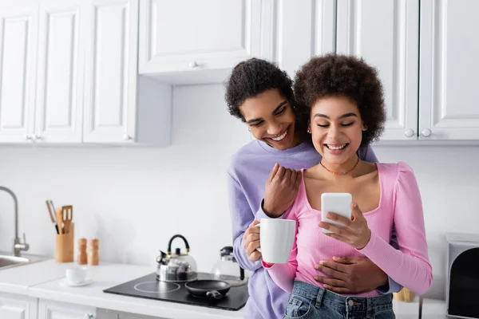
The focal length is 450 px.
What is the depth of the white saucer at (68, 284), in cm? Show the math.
Opposite edges: (60, 282), (91, 283)
Actual size ≈ 14.1 cm
Size in pixels = sqrt((91 - 60)^2 + (283 - 282)^2) = 31 px
Distance = focal length * actual size / size in pixels = 450 * 14.1 / 31 = 204.7 cm
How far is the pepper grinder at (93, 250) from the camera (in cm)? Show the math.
Opposite edges: (93, 238), (93, 266)
Actual size ≈ 14.9 cm
Size in pixels = 266 - 238 = 28 px
Distance = focal length * actual size / size in pixels = 450 * 14.9 / 28 = 239.5 cm
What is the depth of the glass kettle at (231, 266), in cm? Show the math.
Opposite edges: (230, 246), (231, 285)
Actual size ≈ 18.6 cm
Size in pixels = sqrt((231 - 230)^2 + (285 - 246)^2) = 39 px
Distance = focal length * actual size / size in pixels = 450 * 18.6 / 39 = 214.6 cm
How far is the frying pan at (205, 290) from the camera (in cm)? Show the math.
Opposite edges: (184, 284), (230, 289)
Actual size ≈ 18.8 cm
Size in pixels = sqrt((230 - 184)^2 + (289 - 284)^2) = 46 px
Distance = focal length * actual size / size in pixels = 450 * 18.8 / 46 = 183.9 cm
